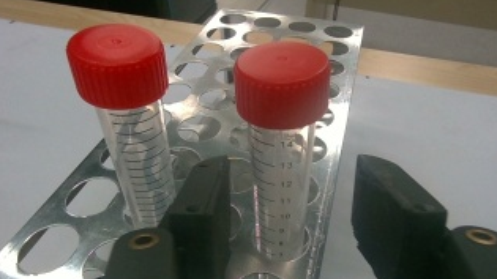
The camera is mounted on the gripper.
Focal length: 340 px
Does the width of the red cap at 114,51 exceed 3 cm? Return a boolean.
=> false
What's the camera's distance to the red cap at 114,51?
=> about 75 mm
